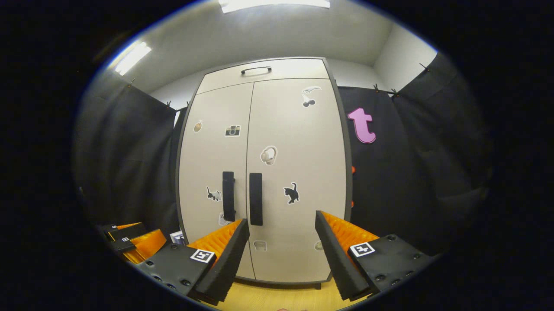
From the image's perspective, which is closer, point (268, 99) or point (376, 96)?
point (268, 99)

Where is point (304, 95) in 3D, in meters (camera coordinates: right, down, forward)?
(0.076, -0.210, 0.360)

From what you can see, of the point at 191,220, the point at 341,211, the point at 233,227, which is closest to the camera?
the point at 233,227

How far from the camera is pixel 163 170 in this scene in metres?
0.882

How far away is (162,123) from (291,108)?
1.292 metres

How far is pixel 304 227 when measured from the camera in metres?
0.289

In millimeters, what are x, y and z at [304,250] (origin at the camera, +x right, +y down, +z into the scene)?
(66, 263, 274)

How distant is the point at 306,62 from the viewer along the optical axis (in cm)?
39.6

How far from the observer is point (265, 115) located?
0.363 meters

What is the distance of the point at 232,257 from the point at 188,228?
0.433 m

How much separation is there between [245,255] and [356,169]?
68.4 cm

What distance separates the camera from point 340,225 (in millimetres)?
107

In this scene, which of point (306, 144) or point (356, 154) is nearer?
point (306, 144)

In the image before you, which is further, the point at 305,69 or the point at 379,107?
the point at 379,107

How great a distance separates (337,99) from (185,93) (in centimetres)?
196.0

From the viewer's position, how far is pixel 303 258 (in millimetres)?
268

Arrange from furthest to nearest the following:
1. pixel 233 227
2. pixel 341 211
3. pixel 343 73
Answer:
pixel 343 73 → pixel 341 211 → pixel 233 227

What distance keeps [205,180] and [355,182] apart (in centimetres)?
70.2

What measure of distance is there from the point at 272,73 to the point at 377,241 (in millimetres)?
534

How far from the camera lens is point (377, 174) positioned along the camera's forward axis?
62.6cm

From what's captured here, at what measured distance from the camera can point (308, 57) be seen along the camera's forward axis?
0.409 metres

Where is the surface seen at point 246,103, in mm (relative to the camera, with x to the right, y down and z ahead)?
(-94, -191, 383)

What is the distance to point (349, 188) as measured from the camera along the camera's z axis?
28.7 centimetres
